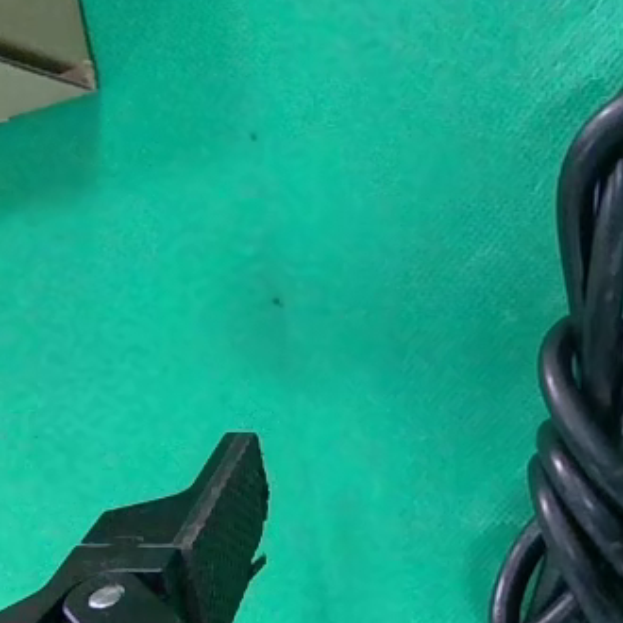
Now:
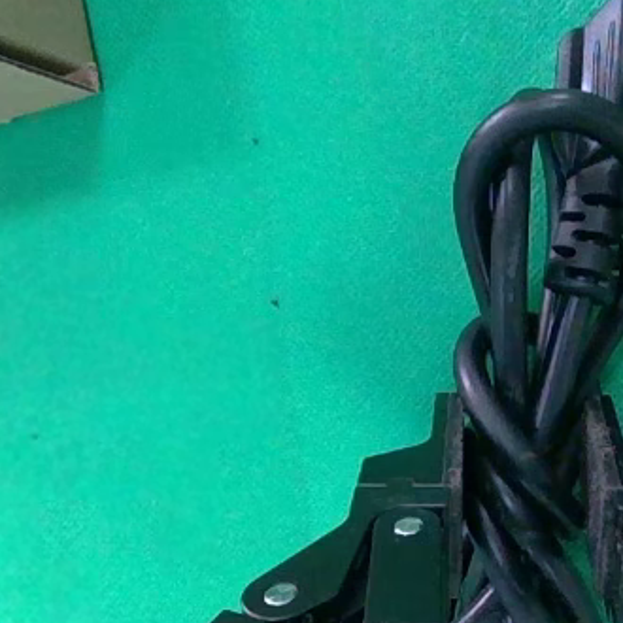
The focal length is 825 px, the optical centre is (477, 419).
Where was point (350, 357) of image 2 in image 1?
[353, 355]
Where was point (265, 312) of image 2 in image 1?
[267, 310]
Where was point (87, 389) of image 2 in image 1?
[90, 389]
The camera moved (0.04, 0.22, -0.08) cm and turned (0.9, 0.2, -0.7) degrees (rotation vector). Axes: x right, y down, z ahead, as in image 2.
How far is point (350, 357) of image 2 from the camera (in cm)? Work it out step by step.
Same point in image 1: (353, 355)
Lens distortion: small
With the camera's turn undone = (353, 355) rotated by (-0.9, -0.2, 0.7) degrees = (351, 366)
Disparity in y = 366 - 357 = 9 px, too small to triangulate
Depth: about 19.7 cm
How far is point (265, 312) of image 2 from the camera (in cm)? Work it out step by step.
Same point in image 1: (267, 310)
Lens distortion: small
With the camera's turn undone = (267, 310) rotated by (-0.9, -0.2, 0.7) degrees = (266, 320)
Disparity in y = 320 - 312 = 8 px, too small to triangulate
Depth: about 20.2 cm
